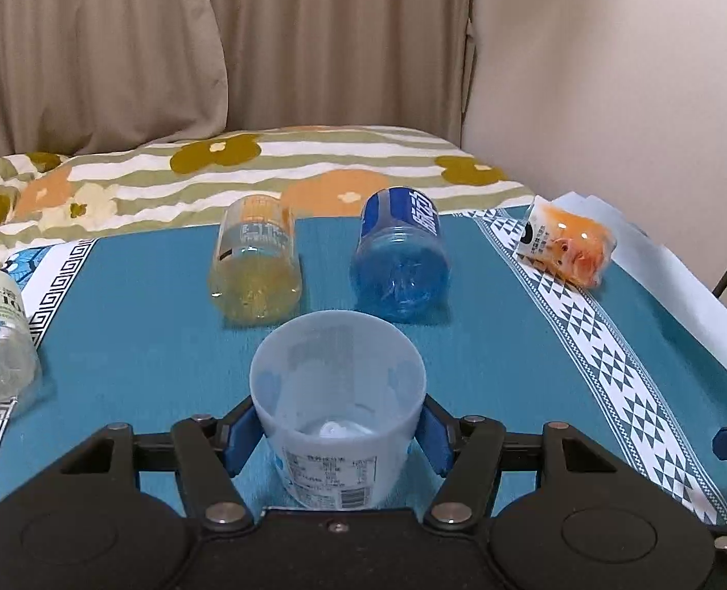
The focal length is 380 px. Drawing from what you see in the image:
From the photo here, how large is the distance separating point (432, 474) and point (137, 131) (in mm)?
1436

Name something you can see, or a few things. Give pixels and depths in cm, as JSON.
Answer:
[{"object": "yellow bottle", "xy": [257, 263], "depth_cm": 21.7}, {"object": "pale blue cup", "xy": [337, 401], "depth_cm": 17.5}, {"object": "teal cloth", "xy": [141, 350], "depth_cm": 22.0}]

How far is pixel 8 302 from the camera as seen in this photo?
0.175m

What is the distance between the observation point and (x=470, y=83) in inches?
47.53

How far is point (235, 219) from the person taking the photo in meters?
0.242

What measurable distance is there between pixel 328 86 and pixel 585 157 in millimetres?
903

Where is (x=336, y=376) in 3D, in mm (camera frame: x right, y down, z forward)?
(-12, 35, 165)

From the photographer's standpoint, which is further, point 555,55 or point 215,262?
point 555,55

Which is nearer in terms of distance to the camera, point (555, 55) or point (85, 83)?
point (555, 55)

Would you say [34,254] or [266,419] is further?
[34,254]

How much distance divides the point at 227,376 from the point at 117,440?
5.37 inches

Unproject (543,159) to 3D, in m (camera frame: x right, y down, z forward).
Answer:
(0.519, -0.390, 0.966)

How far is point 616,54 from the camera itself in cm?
60.9

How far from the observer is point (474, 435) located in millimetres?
94

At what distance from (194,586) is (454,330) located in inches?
9.17

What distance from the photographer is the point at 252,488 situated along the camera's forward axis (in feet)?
0.526

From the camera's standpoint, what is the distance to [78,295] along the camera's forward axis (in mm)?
255

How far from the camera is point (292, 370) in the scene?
0.150 m
